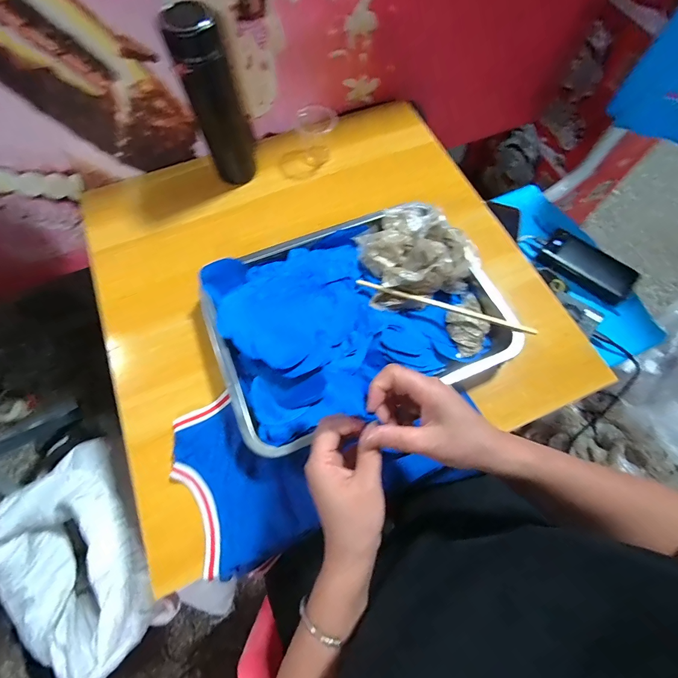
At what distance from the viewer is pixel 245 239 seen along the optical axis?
2.022 ft

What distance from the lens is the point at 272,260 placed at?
47.7cm

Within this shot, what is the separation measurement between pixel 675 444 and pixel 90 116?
1.435 metres

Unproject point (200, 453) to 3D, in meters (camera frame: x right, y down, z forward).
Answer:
(-0.162, 0.134, 0.402)

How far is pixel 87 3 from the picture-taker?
42.5cm

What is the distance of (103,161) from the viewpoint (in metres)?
0.572

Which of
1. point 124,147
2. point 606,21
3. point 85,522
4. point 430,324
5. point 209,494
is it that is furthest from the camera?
point 606,21

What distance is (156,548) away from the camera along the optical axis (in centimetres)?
37.9

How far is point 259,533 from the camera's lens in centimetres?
38.7

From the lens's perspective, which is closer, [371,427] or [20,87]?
[371,427]

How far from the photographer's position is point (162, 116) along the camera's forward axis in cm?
54.9

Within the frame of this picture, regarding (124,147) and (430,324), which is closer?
(430,324)

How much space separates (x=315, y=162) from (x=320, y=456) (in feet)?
1.746

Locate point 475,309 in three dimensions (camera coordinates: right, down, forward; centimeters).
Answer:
(18.4, -3.9, 46.2)

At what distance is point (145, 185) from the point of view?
0.573 meters

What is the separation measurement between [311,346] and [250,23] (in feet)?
1.636

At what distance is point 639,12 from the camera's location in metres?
1.005

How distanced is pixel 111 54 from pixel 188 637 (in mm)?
1094

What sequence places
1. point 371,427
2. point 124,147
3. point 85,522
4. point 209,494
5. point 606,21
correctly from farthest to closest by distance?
1. point 606,21
2. point 124,147
3. point 85,522
4. point 209,494
5. point 371,427

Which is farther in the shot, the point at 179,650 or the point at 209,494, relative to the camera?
the point at 179,650

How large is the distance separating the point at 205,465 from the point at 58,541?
1.435ft

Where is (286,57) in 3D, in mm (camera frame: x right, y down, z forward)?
(-90, -482, 588)

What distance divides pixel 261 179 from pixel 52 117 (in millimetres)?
303
